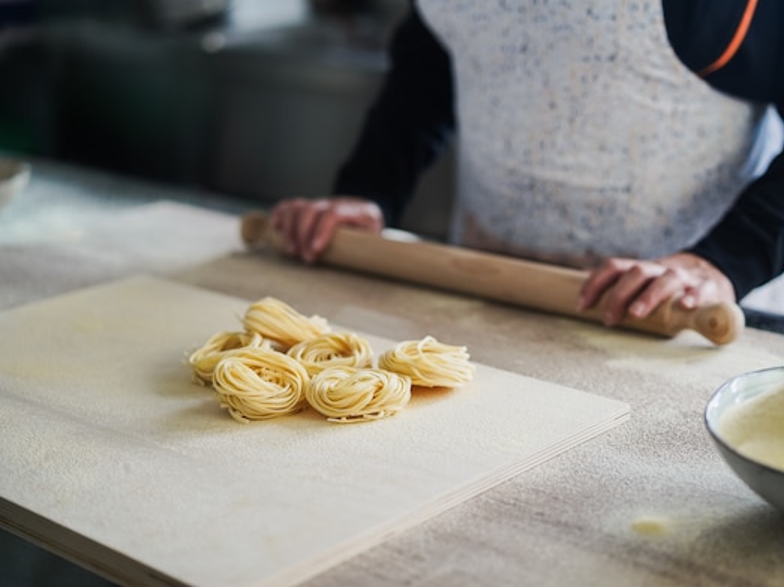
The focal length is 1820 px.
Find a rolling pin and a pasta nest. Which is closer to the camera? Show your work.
Rolling pin: at (493, 279), depth ≈ 193.1 cm
Pasta nest: at (357, 394), depth ≈ 157.7 cm
Comparison: 157.7 < 193.1
Closer to the camera: pasta nest
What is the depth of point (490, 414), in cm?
160.7
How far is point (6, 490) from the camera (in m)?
1.47
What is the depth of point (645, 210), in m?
2.07
